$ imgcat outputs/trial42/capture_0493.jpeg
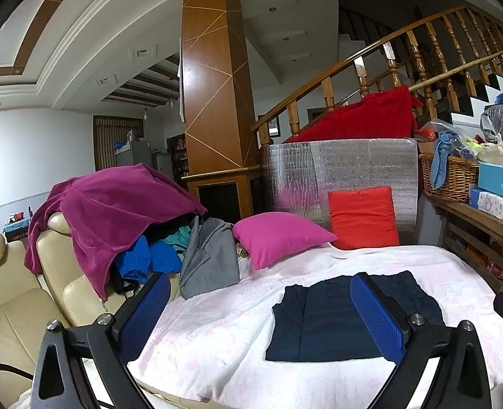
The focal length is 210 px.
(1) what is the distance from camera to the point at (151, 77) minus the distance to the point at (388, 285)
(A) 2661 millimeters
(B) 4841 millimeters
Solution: A
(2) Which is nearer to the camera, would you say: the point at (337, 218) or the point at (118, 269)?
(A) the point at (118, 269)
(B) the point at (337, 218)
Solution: A
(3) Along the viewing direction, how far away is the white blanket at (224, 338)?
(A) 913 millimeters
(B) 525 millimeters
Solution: B
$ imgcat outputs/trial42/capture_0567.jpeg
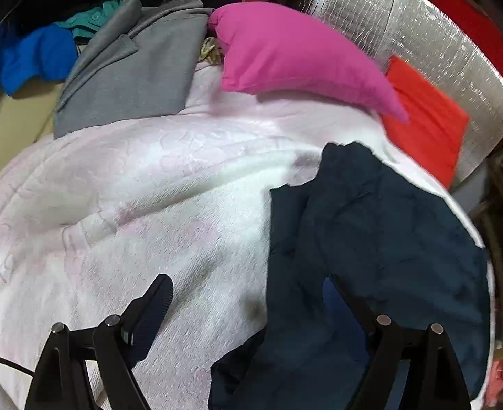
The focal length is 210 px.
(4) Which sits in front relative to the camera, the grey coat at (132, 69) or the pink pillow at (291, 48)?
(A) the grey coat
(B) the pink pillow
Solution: B
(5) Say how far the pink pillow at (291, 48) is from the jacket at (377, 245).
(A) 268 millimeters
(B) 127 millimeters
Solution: A
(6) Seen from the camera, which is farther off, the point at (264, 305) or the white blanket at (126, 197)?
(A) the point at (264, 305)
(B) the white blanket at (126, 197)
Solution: B
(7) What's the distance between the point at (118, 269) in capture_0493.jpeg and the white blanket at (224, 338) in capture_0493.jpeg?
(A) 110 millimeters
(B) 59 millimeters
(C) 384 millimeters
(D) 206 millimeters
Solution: C
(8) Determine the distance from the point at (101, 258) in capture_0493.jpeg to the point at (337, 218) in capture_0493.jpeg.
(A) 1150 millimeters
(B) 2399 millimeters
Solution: A
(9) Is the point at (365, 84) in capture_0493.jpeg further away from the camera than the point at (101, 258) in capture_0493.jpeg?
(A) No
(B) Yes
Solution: B
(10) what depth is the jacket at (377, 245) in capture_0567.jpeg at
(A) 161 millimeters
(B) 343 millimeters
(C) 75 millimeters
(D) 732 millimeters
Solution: A
